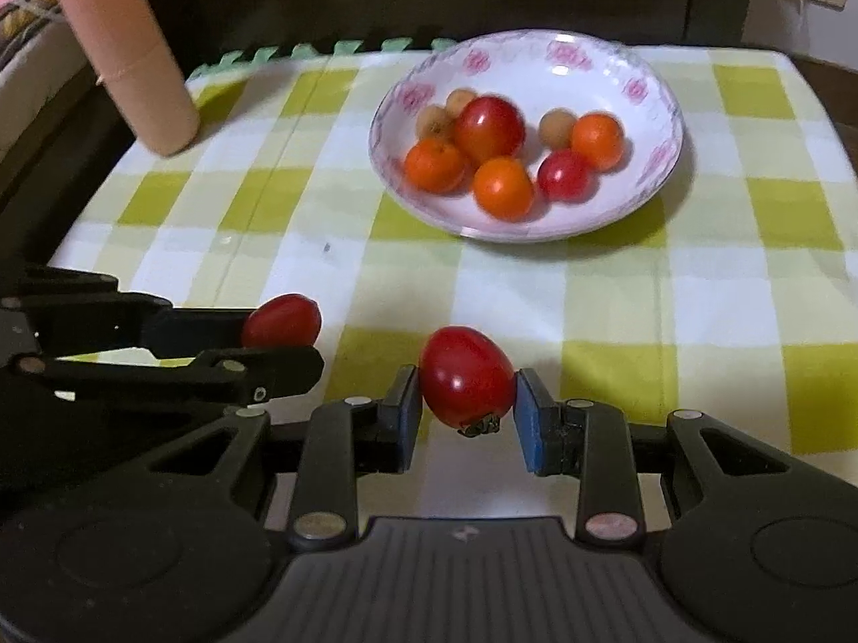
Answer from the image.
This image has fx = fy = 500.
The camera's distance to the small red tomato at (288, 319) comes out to 17.9 centimeters.
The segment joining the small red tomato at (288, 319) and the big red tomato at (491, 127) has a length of 15.4 centimeters.
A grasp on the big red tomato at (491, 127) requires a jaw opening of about 3.9 centimeters.
